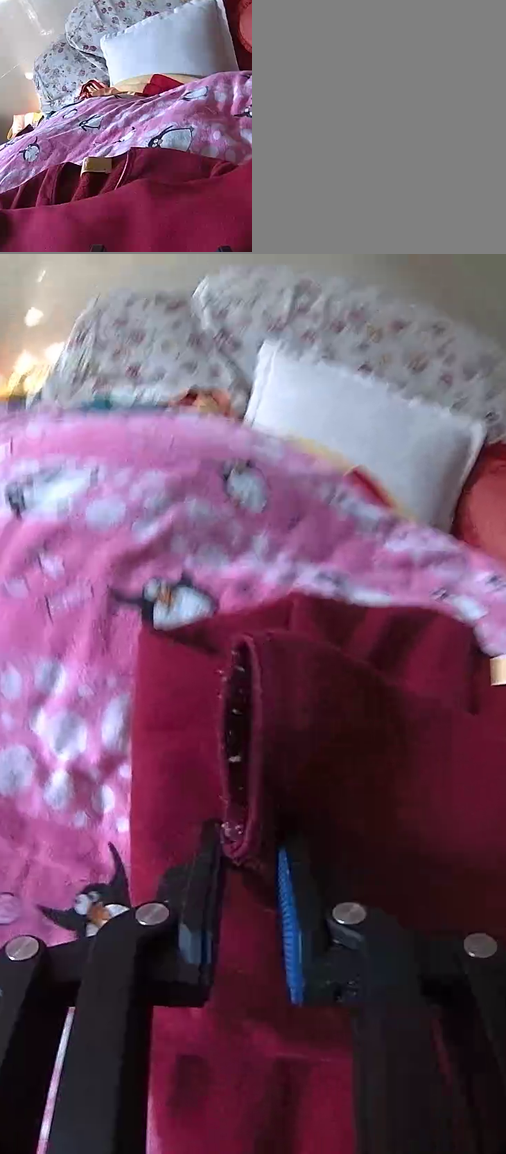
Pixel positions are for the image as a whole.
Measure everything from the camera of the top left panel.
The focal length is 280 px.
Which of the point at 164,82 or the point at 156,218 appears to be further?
the point at 164,82

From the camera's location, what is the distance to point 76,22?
3.201ft

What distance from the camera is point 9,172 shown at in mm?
452

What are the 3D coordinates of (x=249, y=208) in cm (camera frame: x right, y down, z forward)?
(7.4, 4.8, 15.0)

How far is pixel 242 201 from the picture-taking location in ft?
0.512

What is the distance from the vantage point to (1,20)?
1.386 metres

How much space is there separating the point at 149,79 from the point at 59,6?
0.826 metres

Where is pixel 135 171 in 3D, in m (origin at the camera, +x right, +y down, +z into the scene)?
(0.009, 0.044, 0.267)

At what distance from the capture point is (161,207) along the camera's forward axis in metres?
0.185

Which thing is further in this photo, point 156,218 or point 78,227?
point 78,227

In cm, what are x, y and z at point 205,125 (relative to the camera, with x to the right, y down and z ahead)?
(8.9, -0.2, 30.6)

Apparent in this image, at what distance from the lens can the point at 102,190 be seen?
27.6cm

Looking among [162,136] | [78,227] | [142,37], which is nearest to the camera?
[78,227]

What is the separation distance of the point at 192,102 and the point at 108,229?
239 mm

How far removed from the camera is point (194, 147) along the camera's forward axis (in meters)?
0.281

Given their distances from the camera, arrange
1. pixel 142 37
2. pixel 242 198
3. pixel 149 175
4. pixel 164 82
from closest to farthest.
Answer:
pixel 242 198
pixel 149 175
pixel 164 82
pixel 142 37

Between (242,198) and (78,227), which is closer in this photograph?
(242,198)

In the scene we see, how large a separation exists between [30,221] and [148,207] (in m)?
0.141

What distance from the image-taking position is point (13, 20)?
1.364m

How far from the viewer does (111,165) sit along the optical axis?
0.299 m

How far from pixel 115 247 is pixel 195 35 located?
0.631 meters

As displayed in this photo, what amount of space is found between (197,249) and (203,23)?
66.6 centimetres

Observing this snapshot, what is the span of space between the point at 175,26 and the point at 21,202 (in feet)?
1.964
